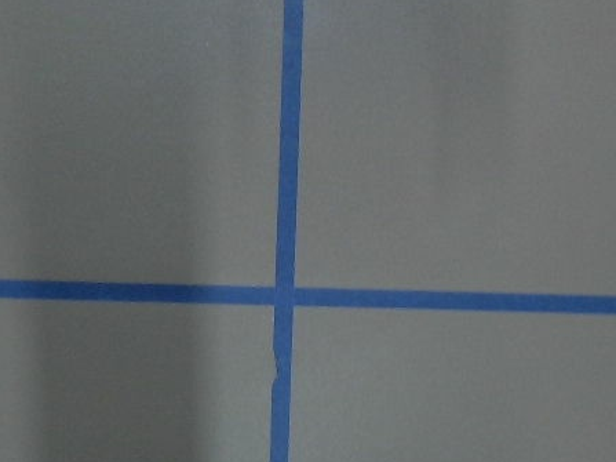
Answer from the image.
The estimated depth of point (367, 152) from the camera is 0.329 m.
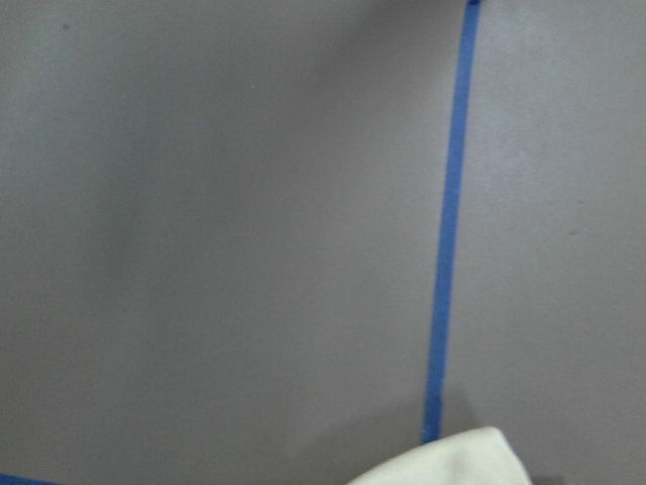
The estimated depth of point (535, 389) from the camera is 0.260 m.
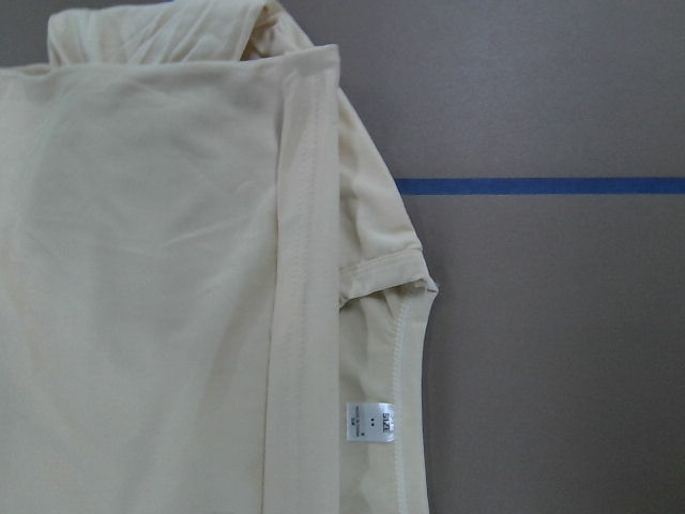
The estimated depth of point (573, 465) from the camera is 0.262 m.
